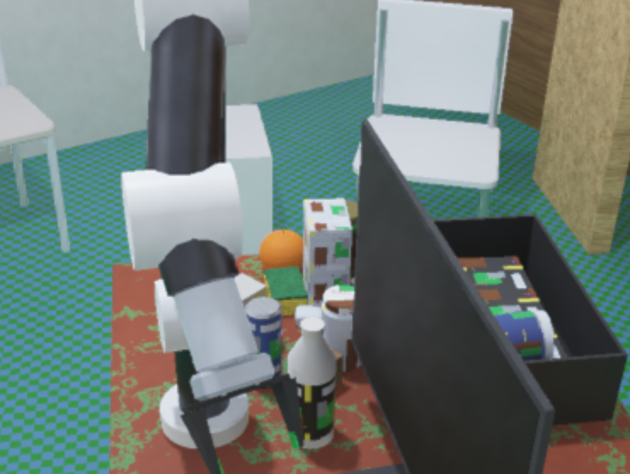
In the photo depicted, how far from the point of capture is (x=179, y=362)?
1.289m

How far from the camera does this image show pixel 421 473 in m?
1.095

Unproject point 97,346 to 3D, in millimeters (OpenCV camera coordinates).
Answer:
(-646, 328, 2903)

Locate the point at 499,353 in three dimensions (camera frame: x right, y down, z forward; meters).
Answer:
(0.159, 0.101, 0.825)

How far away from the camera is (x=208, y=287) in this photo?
0.898 m

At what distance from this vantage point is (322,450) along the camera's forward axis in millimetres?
1323

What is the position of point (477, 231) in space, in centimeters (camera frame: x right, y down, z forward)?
(28.0, -1.0, 165.7)

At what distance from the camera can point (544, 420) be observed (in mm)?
747

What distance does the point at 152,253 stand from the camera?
0.898 metres

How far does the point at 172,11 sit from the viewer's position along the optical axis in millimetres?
935

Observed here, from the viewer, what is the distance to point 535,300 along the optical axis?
1543 millimetres

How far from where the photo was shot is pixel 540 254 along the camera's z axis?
1633 millimetres
